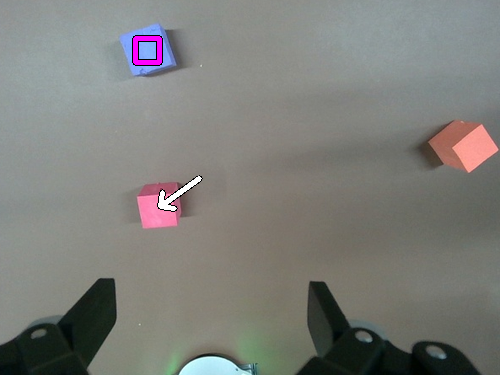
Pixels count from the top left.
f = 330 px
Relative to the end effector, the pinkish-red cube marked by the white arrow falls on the left.
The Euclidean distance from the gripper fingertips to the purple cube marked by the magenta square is 41 cm.
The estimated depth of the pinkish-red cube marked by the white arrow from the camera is 54 cm.
